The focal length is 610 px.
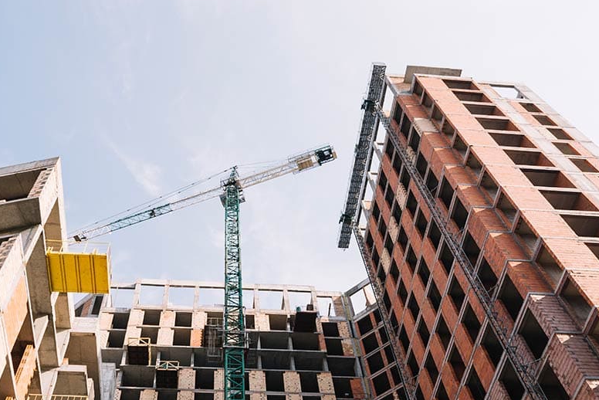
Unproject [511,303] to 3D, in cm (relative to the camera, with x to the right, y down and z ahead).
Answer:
(992, 490, 2910)

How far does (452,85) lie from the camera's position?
44.7 metres

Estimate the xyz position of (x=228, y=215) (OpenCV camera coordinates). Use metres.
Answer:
(-7.58, 1.63, 64.98)

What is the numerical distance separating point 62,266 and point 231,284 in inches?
1097

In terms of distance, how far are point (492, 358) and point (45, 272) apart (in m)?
21.2

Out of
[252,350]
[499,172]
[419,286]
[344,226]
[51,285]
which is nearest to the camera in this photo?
[51,285]

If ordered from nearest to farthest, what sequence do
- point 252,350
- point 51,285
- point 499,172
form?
point 51,285, point 499,172, point 252,350

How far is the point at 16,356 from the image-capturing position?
23056 millimetres

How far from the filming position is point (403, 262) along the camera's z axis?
42.8m

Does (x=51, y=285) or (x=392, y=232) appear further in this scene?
(x=392, y=232)

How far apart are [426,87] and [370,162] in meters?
13.5

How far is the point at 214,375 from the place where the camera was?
44879mm

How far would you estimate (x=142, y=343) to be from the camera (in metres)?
45.2

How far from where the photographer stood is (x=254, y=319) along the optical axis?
2021 inches

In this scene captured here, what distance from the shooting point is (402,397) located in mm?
44626

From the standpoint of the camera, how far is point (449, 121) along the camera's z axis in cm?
3911

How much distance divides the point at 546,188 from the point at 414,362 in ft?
48.8

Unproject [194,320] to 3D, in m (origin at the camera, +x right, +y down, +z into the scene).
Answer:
(-8.73, 10.09, 49.99)

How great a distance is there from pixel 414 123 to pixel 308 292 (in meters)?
21.0

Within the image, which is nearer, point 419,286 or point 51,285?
point 51,285

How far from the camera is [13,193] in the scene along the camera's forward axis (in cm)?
2660

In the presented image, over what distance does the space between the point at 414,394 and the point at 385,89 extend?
25496mm

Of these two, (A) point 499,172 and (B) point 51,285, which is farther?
(A) point 499,172
